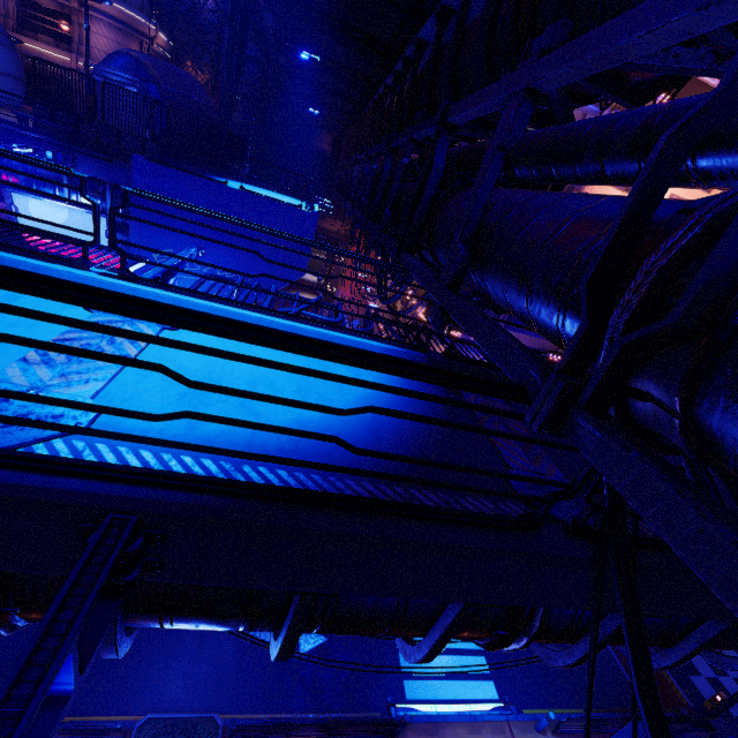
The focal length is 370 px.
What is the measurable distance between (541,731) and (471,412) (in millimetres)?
15544

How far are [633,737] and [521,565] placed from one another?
1.32 m

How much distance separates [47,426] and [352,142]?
28.0 metres

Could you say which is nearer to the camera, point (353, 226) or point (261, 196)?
point (261, 196)

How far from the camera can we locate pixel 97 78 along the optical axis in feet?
70.1

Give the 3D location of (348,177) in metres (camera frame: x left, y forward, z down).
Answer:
(1.17, 21.44, -11.15)

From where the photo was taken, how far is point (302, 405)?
2.36m

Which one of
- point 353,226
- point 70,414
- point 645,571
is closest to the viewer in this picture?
point 70,414

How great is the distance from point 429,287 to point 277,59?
755 inches

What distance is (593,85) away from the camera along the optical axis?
153 inches

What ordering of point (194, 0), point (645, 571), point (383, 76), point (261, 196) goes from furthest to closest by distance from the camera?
point (194, 0) → point (261, 196) → point (383, 76) → point (645, 571)

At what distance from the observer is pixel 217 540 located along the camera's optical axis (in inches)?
96.7

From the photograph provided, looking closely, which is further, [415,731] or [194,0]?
[194,0]

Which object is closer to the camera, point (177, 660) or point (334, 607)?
point (334, 607)

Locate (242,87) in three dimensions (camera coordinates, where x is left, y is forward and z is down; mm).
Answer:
(11977, 35000, -26742)

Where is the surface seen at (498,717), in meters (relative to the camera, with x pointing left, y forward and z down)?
(-4.66, 13.25, 12.53)

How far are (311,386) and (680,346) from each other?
11.6 ft

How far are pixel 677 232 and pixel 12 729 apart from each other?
3.61m

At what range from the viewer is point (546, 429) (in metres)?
2.21

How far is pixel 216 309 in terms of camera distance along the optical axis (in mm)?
5477

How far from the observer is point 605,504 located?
2846 mm

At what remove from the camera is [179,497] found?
245 cm

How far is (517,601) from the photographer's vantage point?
324 cm
